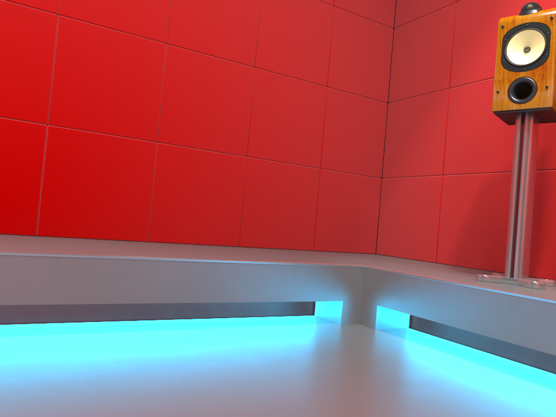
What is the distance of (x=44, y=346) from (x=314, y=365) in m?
0.77

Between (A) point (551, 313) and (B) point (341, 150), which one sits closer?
(A) point (551, 313)

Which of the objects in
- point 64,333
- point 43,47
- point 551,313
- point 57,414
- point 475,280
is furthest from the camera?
point 43,47

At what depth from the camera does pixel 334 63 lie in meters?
2.95

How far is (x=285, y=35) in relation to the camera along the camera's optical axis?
9.10ft

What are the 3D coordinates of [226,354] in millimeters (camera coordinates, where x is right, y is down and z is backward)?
(-154, 434, -1433)

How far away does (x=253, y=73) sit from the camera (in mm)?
2672

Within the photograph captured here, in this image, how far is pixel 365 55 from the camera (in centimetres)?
307

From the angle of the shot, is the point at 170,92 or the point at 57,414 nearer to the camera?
the point at 57,414

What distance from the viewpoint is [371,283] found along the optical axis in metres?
2.02

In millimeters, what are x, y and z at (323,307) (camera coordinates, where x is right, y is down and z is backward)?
(202, 433, -2115)

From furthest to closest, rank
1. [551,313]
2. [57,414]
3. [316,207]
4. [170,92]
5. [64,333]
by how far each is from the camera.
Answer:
[316,207], [170,92], [64,333], [551,313], [57,414]

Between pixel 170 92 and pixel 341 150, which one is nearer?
pixel 170 92

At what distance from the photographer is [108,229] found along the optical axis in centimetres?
230

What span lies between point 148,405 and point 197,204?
5.20 feet

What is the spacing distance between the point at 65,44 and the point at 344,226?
1.82 meters

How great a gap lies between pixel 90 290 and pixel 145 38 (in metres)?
1.39

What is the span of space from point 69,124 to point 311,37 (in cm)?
147

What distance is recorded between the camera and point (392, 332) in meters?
1.96

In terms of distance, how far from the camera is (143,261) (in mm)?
1583

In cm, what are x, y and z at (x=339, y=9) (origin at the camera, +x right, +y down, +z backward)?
(38, -122, -296)

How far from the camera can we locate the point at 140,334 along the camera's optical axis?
5.16 ft

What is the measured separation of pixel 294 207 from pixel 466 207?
95 cm
